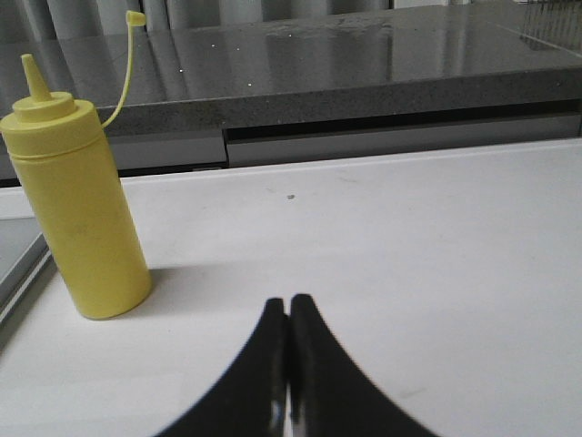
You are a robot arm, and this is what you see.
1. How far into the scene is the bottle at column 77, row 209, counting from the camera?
31.4 cm
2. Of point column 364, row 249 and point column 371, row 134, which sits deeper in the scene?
point column 371, row 134
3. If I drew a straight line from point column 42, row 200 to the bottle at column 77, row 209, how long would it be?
2.3 cm
